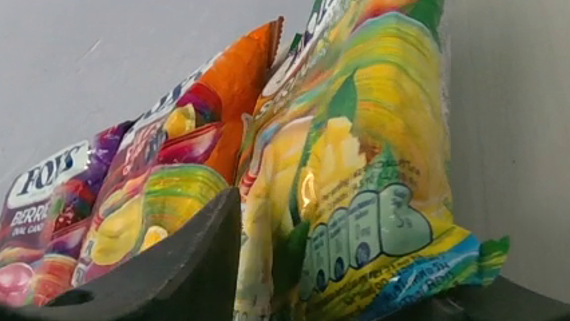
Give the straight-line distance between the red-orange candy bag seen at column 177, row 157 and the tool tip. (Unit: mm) 78
